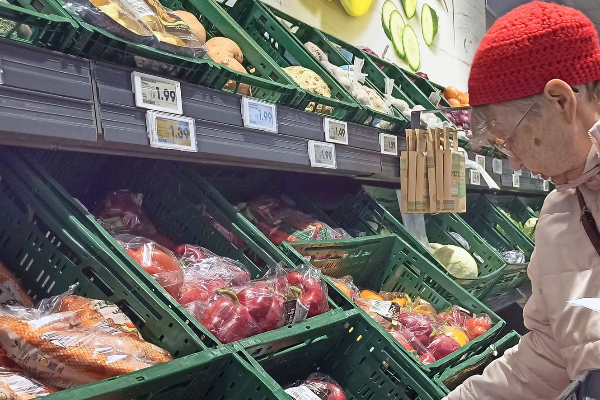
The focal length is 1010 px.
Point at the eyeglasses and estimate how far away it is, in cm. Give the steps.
Location: (506, 141)
Opposite edges: (497, 148), (574, 87)
Size in the image = √((574 - 497)² + (148 - 87)²) = 98 px
True size ≈ 13.3 cm
Depth = focal length · true size / size in the image = 1010 · 13.3 / 98 = 137.1 cm
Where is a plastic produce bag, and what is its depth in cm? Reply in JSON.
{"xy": [71, 343], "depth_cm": 120.5}
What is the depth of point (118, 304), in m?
1.34
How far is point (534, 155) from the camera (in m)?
1.32
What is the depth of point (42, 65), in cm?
117.9
